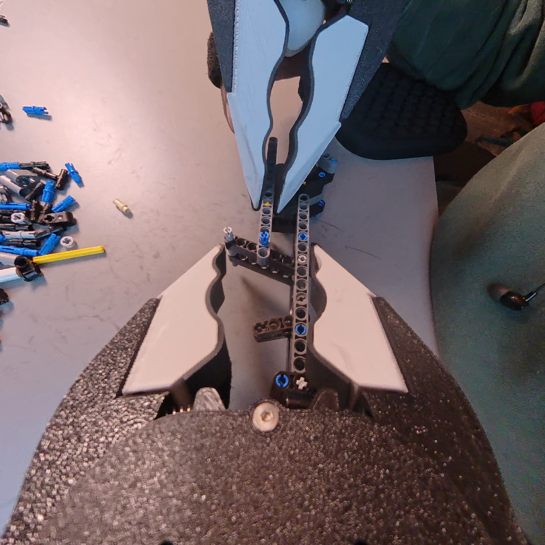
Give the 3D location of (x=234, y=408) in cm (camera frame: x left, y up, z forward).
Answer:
(2.6, -9.0, 15.3)

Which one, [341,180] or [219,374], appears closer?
[219,374]

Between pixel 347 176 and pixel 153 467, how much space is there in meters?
0.255

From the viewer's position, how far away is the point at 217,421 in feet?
0.168

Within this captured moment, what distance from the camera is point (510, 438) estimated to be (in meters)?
0.154

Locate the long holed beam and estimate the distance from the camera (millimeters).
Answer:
(301,283), 130 millimeters

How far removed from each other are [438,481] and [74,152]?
27.0cm

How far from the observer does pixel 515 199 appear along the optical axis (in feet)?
0.576

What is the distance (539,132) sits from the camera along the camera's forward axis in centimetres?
19.0

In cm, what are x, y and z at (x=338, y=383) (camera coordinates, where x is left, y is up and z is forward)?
(-2.0, -3.3, 6.8)

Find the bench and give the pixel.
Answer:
[147, 88]

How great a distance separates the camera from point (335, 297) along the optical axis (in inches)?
3.70

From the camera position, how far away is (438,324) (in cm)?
19.9

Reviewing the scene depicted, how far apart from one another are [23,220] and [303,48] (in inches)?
8.33

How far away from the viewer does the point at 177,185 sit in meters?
0.192

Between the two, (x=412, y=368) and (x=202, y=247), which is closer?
(x=412, y=368)

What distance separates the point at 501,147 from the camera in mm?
1489
